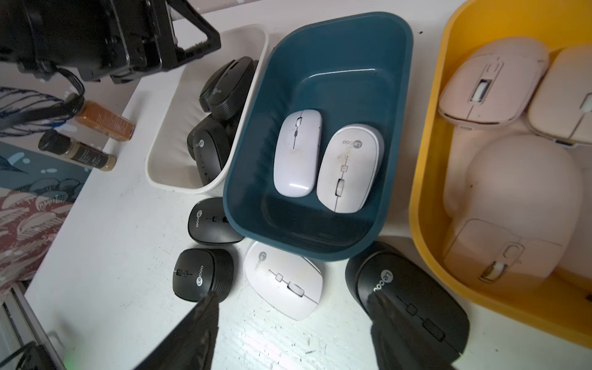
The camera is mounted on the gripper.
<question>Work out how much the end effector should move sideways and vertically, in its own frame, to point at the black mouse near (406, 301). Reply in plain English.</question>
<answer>In gripper coordinates, pointing the fingers straight at the black mouse near (406, 301) calls for a shift of 8.8 centimetres to the right and 6.3 centimetres down.</answer>
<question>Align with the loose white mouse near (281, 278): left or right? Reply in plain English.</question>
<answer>To line up with the loose white mouse near (281, 278), the gripper must shift left.</answer>
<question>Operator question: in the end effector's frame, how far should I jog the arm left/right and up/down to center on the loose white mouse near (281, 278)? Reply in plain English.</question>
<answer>To line the gripper up with the loose white mouse near (281, 278) in its own frame, it should move 1.3 centimetres to the left and 8.6 centimetres down.</answer>
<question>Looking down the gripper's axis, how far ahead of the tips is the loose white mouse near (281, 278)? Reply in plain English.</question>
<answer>The along-axis distance from the fingertips to the loose white mouse near (281, 278) works out to 8.4 centimetres.</answer>
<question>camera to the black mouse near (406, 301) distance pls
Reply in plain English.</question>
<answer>The scene depth at the black mouse near (406, 301) is 16.4 centimetres.</answer>
